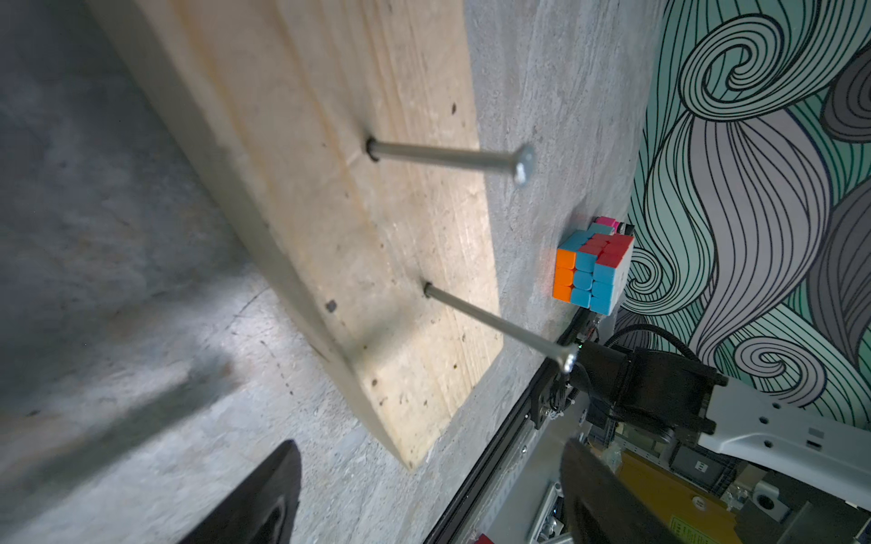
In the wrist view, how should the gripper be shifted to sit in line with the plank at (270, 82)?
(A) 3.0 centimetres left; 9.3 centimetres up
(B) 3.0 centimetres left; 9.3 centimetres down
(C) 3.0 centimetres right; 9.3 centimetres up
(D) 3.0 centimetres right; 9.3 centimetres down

A

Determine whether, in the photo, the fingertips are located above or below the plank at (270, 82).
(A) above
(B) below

B

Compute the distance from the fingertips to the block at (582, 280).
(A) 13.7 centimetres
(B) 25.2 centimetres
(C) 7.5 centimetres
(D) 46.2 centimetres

B

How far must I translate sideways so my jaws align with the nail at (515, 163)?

1.4 centimetres right

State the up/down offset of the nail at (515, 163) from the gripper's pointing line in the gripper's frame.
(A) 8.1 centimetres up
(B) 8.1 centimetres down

A

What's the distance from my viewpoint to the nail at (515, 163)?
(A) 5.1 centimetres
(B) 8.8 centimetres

A

